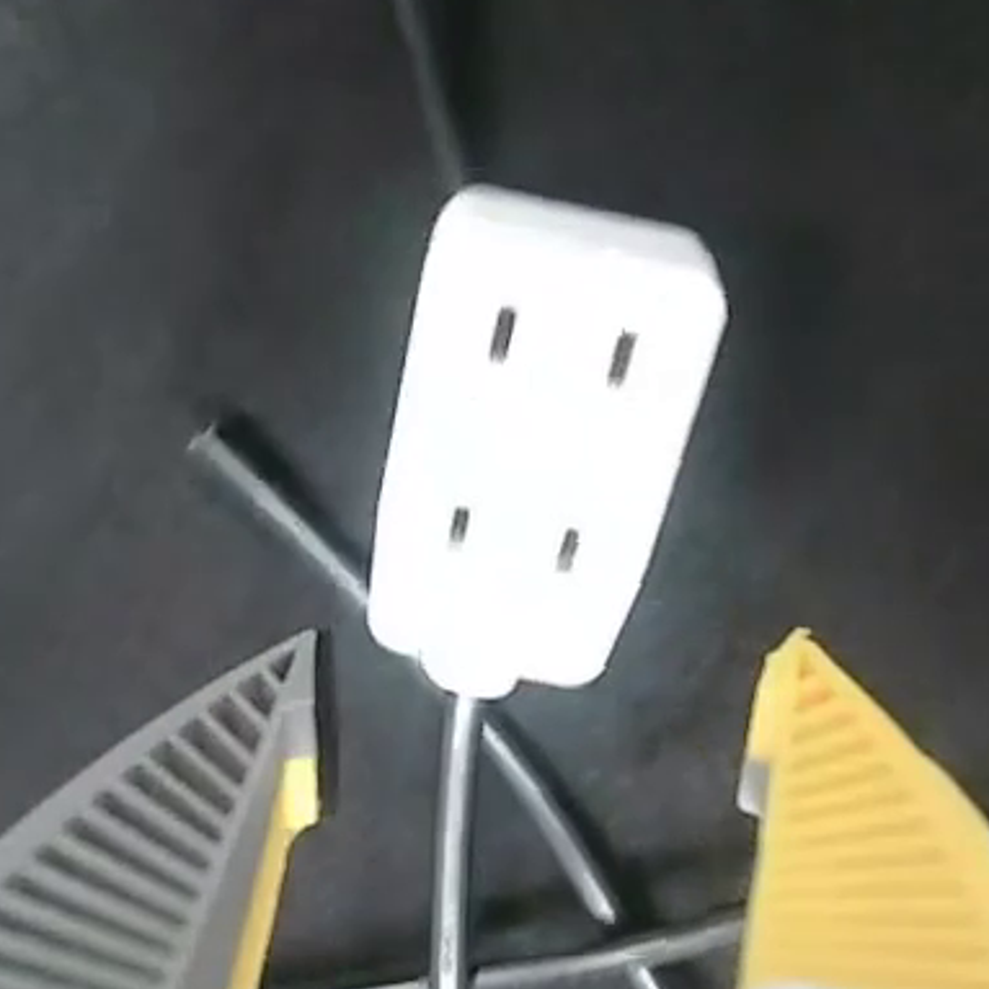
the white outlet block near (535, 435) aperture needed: 2.9 cm.
